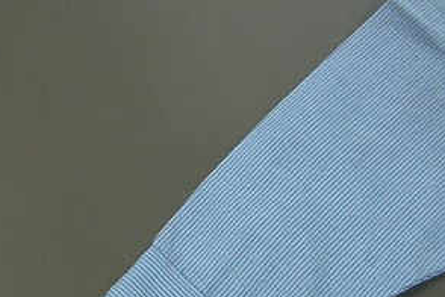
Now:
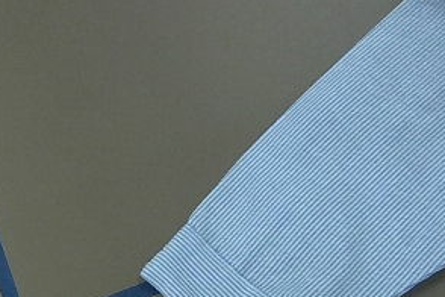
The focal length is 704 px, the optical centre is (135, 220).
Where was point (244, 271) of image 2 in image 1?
[209, 294]
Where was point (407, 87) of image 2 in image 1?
[371, 108]
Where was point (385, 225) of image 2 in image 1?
[349, 246]
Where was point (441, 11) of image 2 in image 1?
[404, 32]
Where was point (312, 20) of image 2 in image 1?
[277, 40]
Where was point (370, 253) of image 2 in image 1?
[334, 275]
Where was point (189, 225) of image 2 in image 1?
[154, 247]
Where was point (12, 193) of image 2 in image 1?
out of view
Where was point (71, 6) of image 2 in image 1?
[36, 23]
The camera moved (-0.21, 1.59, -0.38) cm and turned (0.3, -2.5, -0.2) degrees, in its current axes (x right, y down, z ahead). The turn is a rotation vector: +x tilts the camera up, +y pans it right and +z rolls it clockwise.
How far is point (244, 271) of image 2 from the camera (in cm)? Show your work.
Match in image 1: (209, 294)
Lens distortion: small
Corrected for the turn = (209, 294) rotated by (-0.3, 2.5, 0.2) degrees = (240, 298)
Disparity in y = 298 - 271 = 27 px
Pixels from centre = 298 - 220 = 78 px
Depth = (focal length · move down - pixels from centre · move ahead) / disparity = (704 · 1.59 - 78 · (-0.38)) / 27 = (1119.36 - (-29.64)) / 27 = 1149 / 27 = 42.6 cm
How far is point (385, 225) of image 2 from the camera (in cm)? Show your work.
Match in image 1: (349, 246)
Lens distortion: small
Corrected for the turn = (349, 246) rotated by (-0.3, 2.5, 0.2) degrees = (383, 251)
Disparity in y = 251 - 225 = 26 px
Pixels from centre = 251 - 220 = 31 px
Depth = (focal length · move down - pixels from centre · move ahead) / disparity = (704 · 1.59 - 31 · (-0.38)) / 26 = (1119.36 - (-11.78)) / 26 = 1131.14 / 26 = 43.5 cm
